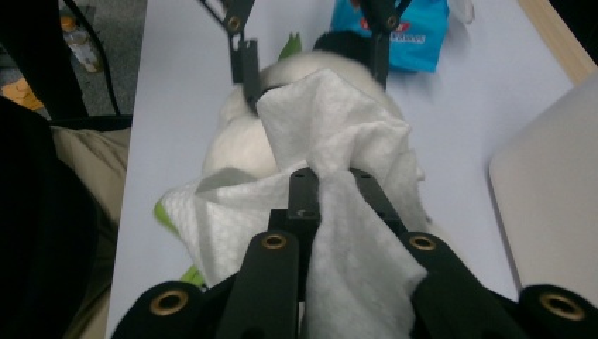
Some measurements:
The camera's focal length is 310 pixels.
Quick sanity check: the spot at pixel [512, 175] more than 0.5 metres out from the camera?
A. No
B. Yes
A.
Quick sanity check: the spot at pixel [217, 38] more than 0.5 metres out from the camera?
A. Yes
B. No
B.
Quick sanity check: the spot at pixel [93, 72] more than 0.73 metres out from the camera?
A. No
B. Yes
B.
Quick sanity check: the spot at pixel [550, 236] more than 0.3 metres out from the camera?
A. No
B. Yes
A.
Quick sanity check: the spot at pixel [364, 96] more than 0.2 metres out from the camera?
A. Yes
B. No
B.
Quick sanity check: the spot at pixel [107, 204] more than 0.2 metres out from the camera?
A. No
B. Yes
B.
